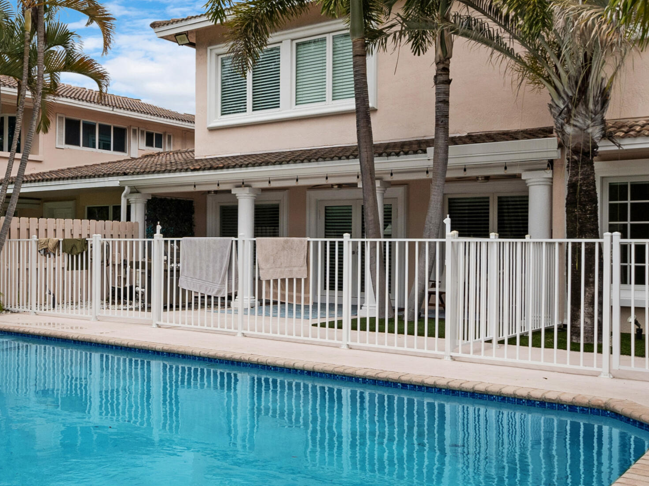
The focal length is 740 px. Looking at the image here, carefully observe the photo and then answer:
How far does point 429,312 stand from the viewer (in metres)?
13.9

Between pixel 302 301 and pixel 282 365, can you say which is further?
pixel 302 301

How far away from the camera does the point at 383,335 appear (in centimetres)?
1121

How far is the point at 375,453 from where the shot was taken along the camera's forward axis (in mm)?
6299

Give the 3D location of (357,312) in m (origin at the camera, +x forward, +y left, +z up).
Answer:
(11.21, -0.46, -1.04)

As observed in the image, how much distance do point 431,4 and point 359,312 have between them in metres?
5.14

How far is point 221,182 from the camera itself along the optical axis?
16103 mm

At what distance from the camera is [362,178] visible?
12883mm

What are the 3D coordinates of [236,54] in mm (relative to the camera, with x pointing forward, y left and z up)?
(13839, 1662, 3539)

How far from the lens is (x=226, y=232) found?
739 inches

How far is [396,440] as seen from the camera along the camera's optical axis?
673 centimetres

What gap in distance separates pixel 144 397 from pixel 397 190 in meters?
9.16

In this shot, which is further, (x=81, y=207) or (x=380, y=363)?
(x=81, y=207)

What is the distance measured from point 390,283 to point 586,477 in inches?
328

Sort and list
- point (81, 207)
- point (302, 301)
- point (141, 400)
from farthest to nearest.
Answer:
1. point (81, 207)
2. point (302, 301)
3. point (141, 400)

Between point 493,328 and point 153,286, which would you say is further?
point 153,286

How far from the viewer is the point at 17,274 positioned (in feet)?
47.8

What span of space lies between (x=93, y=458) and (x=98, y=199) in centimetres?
1674

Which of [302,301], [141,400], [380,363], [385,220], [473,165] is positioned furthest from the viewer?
[385,220]

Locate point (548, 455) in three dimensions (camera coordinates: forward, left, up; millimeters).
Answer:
(6417, -1790, -1749)

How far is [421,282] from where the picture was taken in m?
14.9

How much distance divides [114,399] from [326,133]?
31.2 ft

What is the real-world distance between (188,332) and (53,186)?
26.3ft
